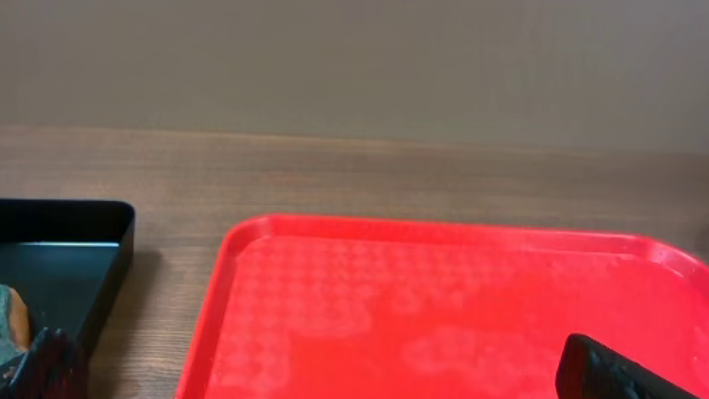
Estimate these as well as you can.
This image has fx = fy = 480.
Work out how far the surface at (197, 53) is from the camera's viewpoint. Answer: Approx. 55.4 cm.
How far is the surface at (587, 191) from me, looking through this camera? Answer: Approx. 55.6 cm.
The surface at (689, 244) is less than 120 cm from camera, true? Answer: Yes.
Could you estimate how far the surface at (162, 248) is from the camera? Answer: Approx. 39.0 cm.
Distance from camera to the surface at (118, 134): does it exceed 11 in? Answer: Yes.
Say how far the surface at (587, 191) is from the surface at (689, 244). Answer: Approx. 11.1 cm.
